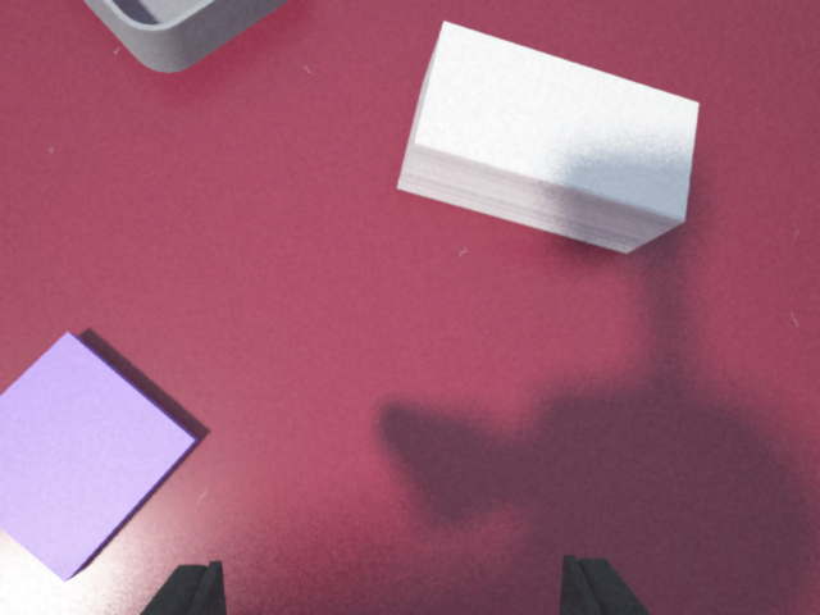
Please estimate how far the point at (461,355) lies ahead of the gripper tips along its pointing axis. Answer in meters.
0.130 m
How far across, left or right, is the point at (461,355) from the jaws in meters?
right: 0.028 m
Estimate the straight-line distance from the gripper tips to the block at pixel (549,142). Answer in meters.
0.164 m
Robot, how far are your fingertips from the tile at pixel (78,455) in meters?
0.140 m
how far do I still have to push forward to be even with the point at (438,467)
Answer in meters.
0.110 m
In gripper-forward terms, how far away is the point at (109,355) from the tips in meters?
0.112 m
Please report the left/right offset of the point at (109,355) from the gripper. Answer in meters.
left: 0.106 m
